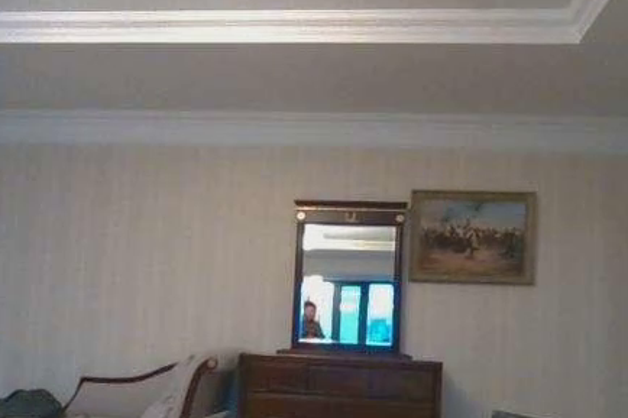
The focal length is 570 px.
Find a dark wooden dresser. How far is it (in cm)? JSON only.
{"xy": [374, 404], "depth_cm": 312.9}
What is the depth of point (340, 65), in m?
3.09
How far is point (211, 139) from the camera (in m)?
3.84
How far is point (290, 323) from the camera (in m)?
3.68
